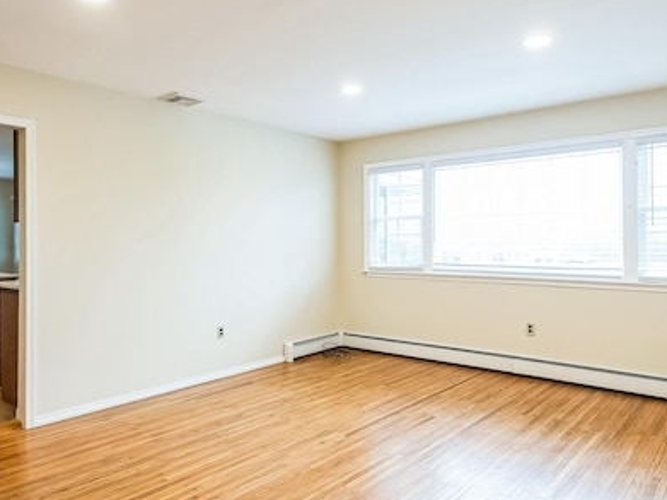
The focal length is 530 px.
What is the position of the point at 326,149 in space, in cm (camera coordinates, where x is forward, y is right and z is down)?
(629, -9, -119)

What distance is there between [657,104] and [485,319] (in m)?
2.37

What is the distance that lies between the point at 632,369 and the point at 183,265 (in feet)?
13.0

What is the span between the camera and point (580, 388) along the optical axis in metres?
4.65

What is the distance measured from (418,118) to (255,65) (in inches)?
83.0

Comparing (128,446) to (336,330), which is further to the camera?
(336,330)

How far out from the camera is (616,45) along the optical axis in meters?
3.35

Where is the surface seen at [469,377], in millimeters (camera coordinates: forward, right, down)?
(4978, 1288, 1213)

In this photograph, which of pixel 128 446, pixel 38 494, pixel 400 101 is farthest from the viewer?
pixel 400 101

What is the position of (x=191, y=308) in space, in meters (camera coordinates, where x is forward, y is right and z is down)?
(4.75, -1.29, 0.53)

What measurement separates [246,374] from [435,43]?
342 cm

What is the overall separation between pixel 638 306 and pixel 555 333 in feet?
2.40

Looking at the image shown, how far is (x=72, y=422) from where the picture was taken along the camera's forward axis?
12.3ft

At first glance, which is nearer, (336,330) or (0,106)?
(0,106)

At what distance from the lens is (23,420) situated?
3625 mm

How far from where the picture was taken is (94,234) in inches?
159

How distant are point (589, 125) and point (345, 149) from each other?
2730mm

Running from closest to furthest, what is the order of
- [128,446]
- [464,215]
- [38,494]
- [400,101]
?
[38,494]
[128,446]
[400,101]
[464,215]

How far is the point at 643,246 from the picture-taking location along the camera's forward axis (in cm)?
442

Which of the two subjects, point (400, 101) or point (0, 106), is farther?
point (400, 101)

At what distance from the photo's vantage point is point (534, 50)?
11.2ft

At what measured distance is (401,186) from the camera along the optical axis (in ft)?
19.7

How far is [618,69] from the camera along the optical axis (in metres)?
3.80
